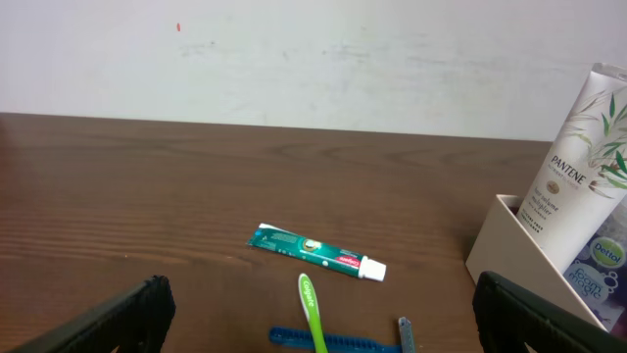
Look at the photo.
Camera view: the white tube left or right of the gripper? In this image, the white tube sits on the gripper's right.
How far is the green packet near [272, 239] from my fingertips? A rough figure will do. The separation between the fingertips and the green packet measures 245 millimeters.
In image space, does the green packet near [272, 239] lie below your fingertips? No.
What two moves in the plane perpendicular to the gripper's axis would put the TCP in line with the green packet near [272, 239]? To line the gripper up with the green packet near [272, 239] in its own frame, it should move 44 millimeters to the left and 133 millimeters down.
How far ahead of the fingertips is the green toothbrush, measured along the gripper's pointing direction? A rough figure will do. The forward offset of the green toothbrush from the gripper's fingertips along the approach axis is 139 millimeters.
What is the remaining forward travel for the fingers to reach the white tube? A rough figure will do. Depth-wise, along the approach, the white tube lies in front of the fingers by 126 millimeters.
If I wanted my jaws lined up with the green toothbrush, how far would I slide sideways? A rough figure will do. The lateral shift required before the jaws line up with the green toothbrush is 8 millimeters to the left.
